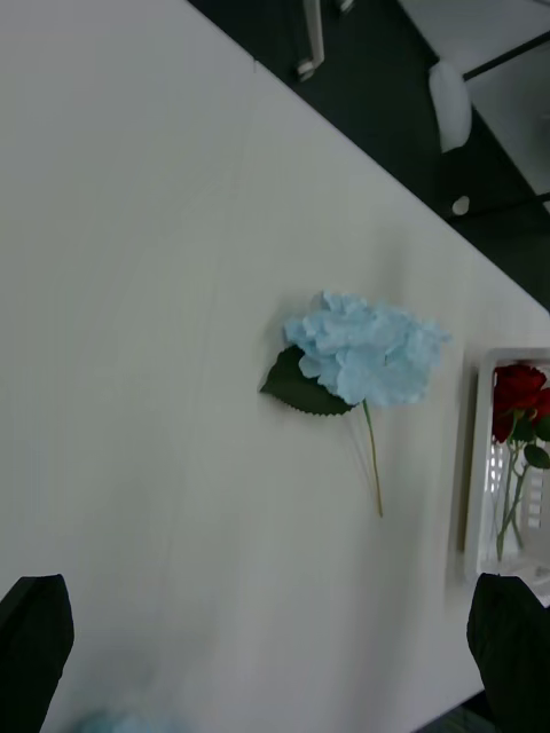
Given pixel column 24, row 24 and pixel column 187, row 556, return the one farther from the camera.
pixel column 187, row 556
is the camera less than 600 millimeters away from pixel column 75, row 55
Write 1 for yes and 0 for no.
1
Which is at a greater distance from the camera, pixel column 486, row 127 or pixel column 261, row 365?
pixel column 486, row 127
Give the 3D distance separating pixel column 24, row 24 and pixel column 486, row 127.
2765 millimeters
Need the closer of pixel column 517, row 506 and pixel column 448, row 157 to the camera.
pixel column 517, row 506
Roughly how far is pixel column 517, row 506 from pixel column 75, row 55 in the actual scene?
931 millimeters
